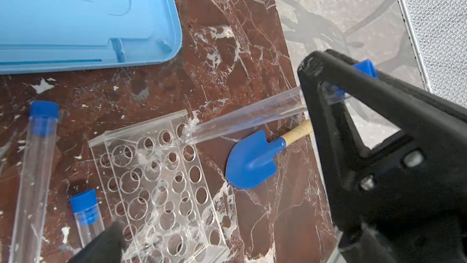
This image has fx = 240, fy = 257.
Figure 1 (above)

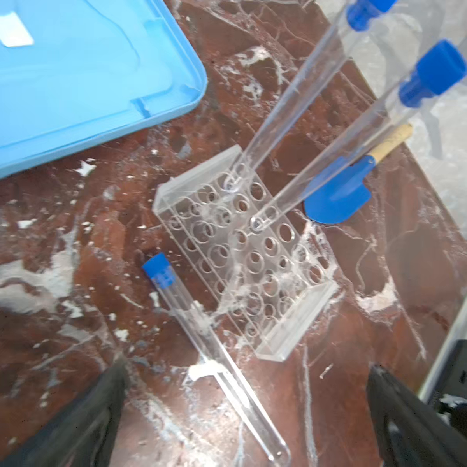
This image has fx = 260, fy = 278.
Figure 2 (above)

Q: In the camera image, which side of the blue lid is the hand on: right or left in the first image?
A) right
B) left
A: A)
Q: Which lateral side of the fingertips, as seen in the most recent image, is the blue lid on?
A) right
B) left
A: A)
